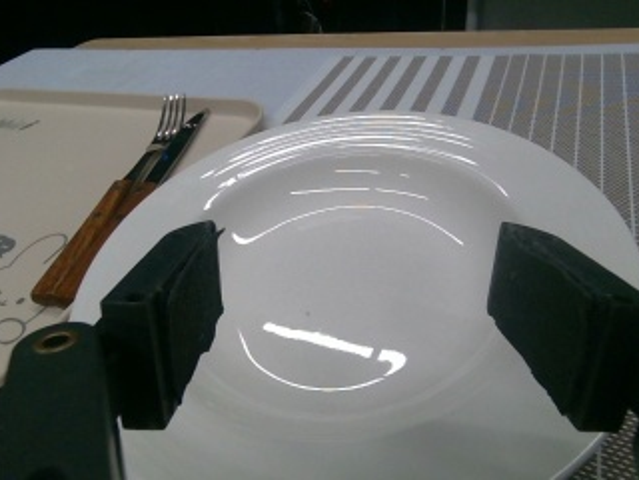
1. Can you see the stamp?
No.
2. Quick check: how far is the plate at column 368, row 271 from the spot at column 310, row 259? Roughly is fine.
Approx. 29 mm.
